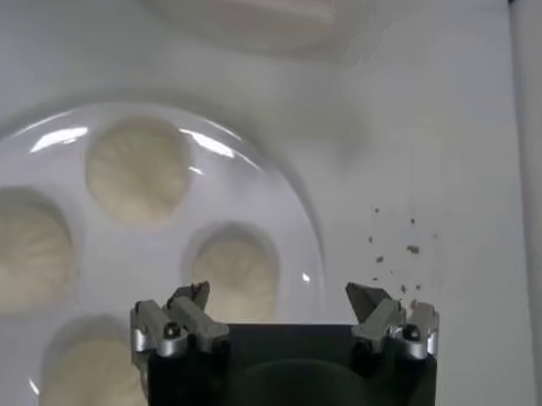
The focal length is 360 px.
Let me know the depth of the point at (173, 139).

about 30.3cm

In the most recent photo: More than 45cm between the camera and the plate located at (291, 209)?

no

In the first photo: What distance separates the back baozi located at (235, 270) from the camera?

about 31.9cm

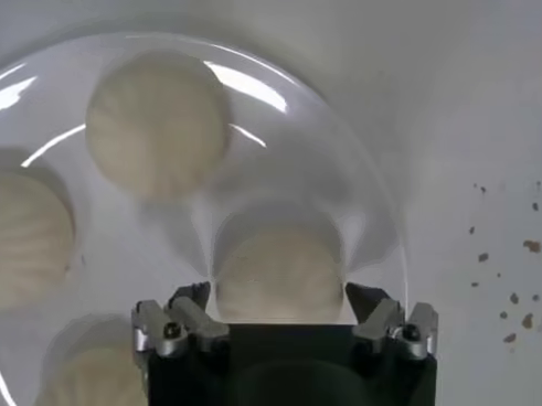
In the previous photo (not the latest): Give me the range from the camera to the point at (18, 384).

about 26.8cm

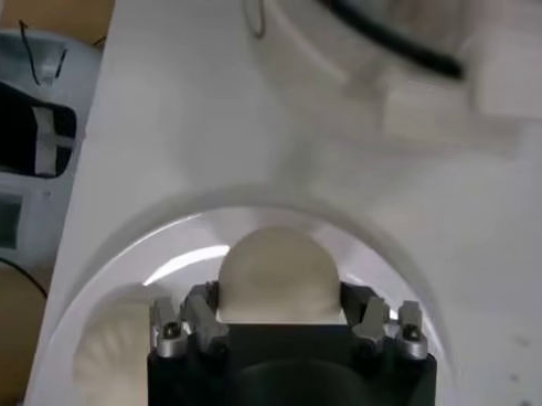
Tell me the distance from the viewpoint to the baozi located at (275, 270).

about 23.1cm

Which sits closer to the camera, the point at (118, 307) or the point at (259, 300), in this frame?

the point at (259, 300)

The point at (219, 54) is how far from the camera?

about 33.5cm

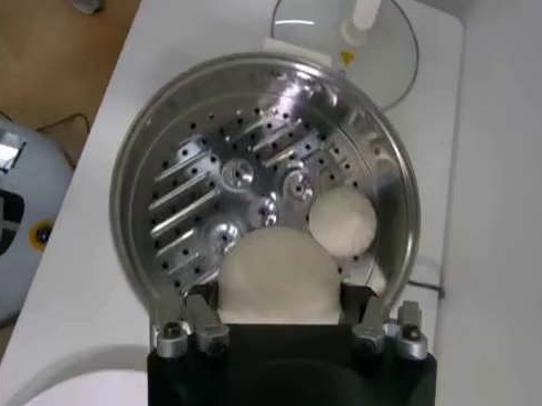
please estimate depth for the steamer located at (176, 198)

about 38.6cm

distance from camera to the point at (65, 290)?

about 47.5cm

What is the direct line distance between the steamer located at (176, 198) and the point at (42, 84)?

about 121.5cm

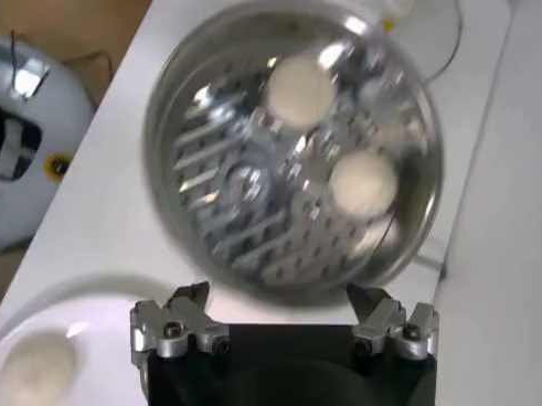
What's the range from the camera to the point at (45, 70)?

about 99.1cm

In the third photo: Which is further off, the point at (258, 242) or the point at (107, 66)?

the point at (107, 66)

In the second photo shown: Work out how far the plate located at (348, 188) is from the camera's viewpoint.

about 23.9cm

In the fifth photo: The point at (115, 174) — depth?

about 50.8cm

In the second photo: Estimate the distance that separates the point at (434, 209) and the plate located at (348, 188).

about 7.3cm

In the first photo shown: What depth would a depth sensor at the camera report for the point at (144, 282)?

about 29.9cm

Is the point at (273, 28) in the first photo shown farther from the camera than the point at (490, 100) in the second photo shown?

yes

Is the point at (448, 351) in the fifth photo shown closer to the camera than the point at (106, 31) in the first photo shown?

no

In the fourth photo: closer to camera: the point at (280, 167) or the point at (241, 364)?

the point at (241, 364)

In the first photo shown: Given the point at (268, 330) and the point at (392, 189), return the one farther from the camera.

the point at (392, 189)

